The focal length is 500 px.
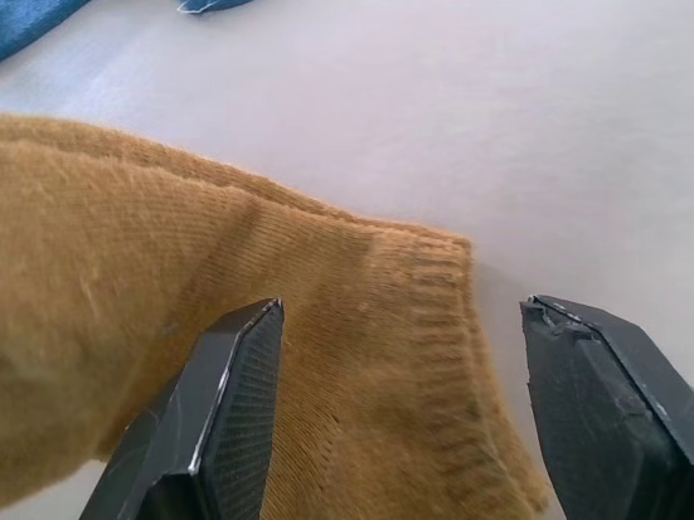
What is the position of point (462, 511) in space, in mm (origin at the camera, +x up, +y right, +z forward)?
(-49, 23, 96)

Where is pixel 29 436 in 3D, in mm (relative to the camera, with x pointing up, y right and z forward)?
(-29, -53, 83)

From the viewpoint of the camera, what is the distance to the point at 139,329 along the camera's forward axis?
3.67 inches

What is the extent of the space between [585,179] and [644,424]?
0.104 m

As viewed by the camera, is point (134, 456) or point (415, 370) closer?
point (134, 456)

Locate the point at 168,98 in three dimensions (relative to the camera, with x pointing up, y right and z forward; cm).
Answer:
(6.7, -7.4, 20.6)

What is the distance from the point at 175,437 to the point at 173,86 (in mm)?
183

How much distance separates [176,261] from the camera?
10.1 cm

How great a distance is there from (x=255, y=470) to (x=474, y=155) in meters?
0.119

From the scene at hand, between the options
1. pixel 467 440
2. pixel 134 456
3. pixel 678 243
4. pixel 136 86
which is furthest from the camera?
pixel 136 86

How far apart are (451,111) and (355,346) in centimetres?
9.6

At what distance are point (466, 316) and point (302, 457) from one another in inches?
1.91

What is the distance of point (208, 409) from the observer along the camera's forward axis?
0.064 metres

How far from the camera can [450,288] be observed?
0.118 meters

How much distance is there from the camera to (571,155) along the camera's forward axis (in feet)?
0.503

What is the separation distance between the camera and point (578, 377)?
7.4cm

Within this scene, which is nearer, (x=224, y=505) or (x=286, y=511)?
(x=224, y=505)

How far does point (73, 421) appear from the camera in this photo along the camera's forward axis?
8.6 centimetres

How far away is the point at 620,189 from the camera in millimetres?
145

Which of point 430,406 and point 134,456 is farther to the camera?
point 430,406

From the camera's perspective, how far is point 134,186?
96mm

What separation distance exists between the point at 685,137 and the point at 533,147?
0.151 feet

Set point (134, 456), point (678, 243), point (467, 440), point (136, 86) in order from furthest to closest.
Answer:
point (136, 86) > point (678, 243) > point (467, 440) > point (134, 456)
